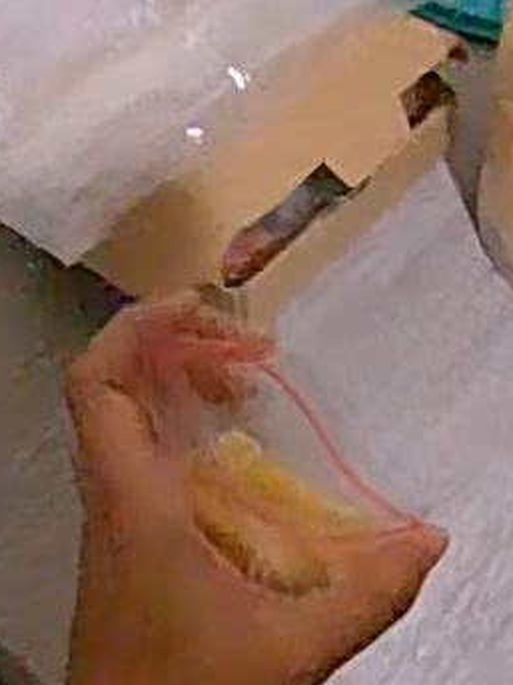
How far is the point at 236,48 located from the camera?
1.945ft

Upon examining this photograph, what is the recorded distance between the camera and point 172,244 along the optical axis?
1.831ft

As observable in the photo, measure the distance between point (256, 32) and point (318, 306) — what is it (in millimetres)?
134

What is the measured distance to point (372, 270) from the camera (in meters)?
0.634

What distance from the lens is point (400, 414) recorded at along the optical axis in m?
0.610

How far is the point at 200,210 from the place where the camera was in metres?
0.553

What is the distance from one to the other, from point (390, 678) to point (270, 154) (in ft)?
0.741

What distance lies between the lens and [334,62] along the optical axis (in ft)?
1.946

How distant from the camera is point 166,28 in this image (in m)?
0.611

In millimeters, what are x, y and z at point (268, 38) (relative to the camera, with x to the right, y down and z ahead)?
(6, -140, 596)

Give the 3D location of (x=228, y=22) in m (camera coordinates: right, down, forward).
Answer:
(-0.013, -0.149, 0.604)

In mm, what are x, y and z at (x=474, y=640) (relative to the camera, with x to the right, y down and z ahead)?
(91, 124, 559)

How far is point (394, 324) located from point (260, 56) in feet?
0.465

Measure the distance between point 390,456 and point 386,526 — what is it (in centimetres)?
27.3

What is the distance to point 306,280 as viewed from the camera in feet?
2.098

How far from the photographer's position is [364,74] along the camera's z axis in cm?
59.5

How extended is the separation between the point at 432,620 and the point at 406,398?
4.07 inches
